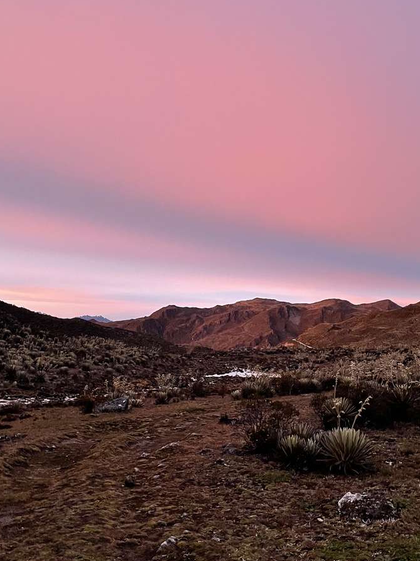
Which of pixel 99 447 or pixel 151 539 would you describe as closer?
pixel 151 539

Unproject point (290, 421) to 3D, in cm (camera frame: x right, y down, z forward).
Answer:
(206, 364, 988)

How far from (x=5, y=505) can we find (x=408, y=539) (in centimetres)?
642

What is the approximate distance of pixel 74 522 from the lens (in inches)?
224

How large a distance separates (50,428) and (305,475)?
899 cm

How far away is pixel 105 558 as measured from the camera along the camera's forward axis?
4.73 metres

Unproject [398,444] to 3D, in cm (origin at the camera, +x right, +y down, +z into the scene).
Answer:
(410, 361, 837)

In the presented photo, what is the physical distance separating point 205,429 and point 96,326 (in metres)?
49.0

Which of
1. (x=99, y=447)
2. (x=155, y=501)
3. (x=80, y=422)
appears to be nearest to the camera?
(x=155, y=501)

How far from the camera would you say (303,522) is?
5161 mm

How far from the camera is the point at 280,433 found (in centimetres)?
831

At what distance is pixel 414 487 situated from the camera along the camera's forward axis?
5.95 m

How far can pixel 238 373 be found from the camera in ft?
109

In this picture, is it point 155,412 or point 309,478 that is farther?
point 155,412

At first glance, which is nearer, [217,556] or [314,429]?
[217,556]

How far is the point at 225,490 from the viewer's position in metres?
6.59

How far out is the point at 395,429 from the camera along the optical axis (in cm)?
970

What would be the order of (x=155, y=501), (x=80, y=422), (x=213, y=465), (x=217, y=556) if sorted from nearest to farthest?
(x=217, y=556)
(x=155, y=501)
(x=213, y=465)
(x=80, y=422)

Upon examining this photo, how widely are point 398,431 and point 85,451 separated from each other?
805cm

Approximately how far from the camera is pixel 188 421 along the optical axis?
12.9 meters

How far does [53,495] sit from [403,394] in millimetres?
8958

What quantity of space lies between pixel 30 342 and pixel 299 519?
3628cm

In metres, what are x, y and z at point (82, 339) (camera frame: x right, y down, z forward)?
(-14.39, 6.95, 44.21)
